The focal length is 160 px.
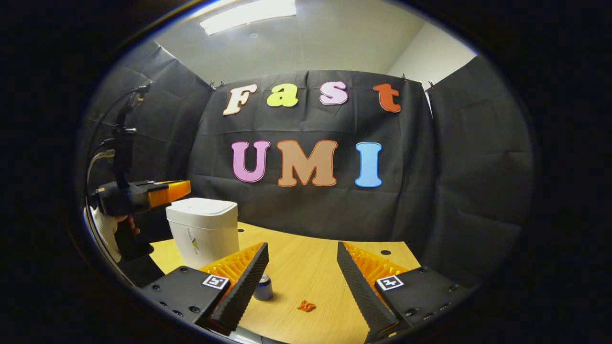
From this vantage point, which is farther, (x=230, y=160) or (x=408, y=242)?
(x=230, y=160)

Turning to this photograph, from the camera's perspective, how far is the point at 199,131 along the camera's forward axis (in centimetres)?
110.7

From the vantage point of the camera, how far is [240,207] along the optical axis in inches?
40.10

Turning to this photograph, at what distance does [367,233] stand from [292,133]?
82.8 cm

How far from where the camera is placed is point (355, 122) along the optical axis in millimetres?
835

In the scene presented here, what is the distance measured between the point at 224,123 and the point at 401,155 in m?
1.29

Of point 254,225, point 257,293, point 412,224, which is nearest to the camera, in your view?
point 257,293

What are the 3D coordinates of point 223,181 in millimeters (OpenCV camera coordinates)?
(-580, -43, 1039)

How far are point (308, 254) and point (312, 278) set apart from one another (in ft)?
0.61

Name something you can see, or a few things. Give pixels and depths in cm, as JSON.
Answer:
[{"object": "pop can", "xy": [263, 287], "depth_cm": 31.1}, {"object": "small orange crumpled paper", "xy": [306, 305], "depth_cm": 31.8}, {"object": "garbage bin", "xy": [203, 231], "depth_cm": 32.3}, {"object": "bench", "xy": [306, 267], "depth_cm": 54.2}]

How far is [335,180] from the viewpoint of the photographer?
87.3 centimetres

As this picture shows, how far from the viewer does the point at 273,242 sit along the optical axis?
76.5 cm

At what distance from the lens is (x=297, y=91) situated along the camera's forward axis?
935 mm

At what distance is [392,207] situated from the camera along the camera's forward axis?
2.594 ft

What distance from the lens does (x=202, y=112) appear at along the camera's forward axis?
1.09m

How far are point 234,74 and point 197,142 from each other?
0.95 meters

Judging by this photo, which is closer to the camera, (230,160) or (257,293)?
(257,293)

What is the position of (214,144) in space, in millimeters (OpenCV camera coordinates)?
(-703, -385, 1060)
